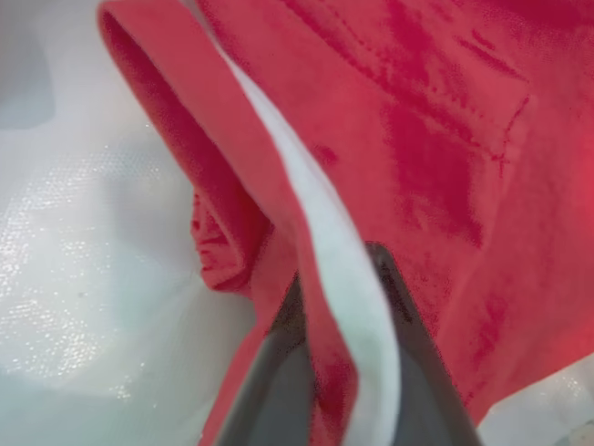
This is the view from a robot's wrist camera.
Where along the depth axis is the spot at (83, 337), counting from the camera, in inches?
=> 5.7
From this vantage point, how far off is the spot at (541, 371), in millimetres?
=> 139
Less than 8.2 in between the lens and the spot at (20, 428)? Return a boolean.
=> true
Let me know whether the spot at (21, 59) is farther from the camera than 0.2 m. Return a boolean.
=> false
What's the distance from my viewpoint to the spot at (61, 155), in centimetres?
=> 13.7
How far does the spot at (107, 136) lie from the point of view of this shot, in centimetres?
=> 14.2
